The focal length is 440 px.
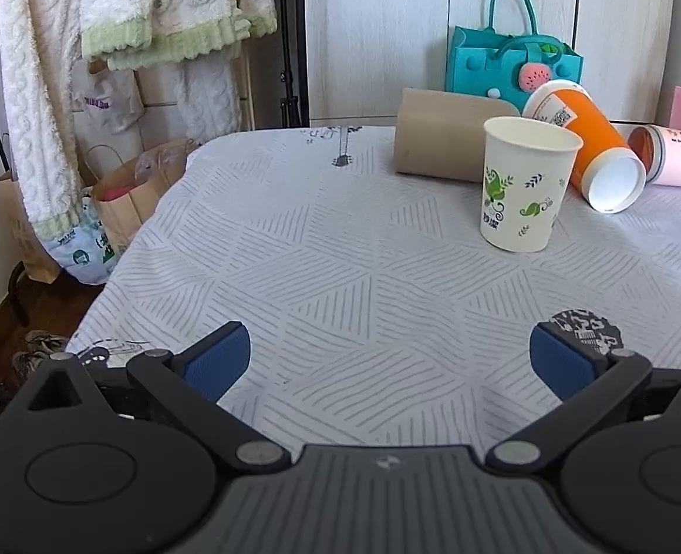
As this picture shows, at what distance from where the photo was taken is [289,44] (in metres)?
1.145

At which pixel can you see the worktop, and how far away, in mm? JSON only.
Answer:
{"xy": [322, 273], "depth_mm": 275}

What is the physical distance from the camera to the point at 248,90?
43.47 inches

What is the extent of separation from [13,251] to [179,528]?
4.868 feet

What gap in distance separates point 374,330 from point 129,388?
160 mm

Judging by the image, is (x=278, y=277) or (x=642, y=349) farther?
(x=278, y=277)

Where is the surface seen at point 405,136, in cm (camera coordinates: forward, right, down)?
(33.4, 5.1, -11.2)

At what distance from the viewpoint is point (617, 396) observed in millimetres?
71

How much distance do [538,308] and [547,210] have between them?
6.7cm

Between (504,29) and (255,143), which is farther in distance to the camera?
(504,29)

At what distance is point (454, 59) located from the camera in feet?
2.579

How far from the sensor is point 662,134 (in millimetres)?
326

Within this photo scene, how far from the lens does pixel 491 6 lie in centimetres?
80.6

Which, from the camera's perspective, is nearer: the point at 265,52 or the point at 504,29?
the point at 504,29

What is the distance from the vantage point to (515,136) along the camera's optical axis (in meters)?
0.268

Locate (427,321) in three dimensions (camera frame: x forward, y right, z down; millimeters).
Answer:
(238, 47, 25)

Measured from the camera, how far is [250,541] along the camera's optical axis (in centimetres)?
4.7

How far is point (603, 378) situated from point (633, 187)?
12.24 inches
